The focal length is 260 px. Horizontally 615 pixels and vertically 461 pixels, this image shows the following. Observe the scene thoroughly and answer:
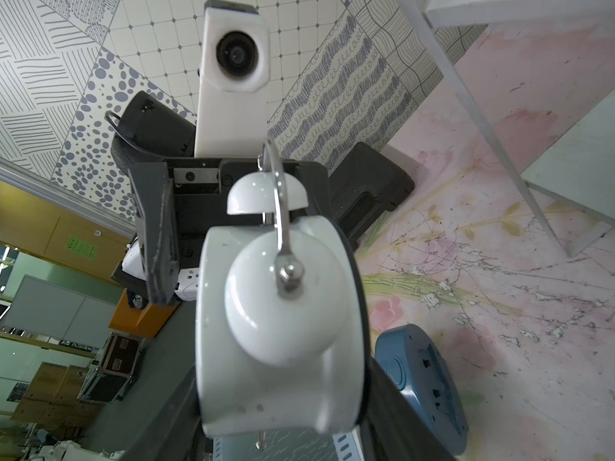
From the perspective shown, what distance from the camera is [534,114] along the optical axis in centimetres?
43.2

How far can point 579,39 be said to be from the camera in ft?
1.41

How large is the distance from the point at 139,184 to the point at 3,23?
0.60 m

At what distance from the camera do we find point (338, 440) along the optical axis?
16.90 inches

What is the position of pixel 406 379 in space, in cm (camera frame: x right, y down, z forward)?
(10.0, 14.2, 28.1)

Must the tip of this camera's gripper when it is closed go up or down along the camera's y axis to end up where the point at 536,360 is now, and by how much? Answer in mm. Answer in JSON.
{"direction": "down", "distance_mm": 85}

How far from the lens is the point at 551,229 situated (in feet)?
0.97

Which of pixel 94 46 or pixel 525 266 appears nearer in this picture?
pixel 525 266

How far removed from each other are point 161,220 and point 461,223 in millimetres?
452

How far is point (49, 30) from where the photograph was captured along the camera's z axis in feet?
1.34

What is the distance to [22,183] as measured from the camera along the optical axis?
50.9 cm

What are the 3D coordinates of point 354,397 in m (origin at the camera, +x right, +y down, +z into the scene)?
(0.013, 0.045, 0.077)

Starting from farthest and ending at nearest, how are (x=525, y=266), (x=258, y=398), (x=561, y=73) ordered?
1. (x=561, y=73)
2. (x=525, y=266)
3. (x=258, y=398)

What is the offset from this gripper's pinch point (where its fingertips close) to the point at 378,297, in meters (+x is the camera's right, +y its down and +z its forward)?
(0.137, 0.064, 0.398)

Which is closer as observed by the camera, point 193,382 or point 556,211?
point 193,382

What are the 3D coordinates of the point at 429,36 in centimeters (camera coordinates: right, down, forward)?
(7.0, -10.6, 15.8)

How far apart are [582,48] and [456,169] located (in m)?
0.21

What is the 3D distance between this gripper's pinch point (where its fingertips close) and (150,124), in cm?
20.4

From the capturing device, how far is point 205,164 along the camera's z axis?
0.16 m

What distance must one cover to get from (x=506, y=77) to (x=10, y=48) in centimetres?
89.4

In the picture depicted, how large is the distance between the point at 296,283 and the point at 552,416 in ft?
1.22

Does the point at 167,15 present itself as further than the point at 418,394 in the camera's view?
Yes

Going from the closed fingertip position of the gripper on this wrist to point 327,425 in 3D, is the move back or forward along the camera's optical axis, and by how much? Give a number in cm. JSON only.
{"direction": "back", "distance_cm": 1.9}

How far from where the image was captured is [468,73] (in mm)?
560

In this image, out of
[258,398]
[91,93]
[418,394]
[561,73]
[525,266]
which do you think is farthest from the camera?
[91,93]

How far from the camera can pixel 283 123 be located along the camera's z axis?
612 mm

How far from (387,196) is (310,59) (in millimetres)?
322
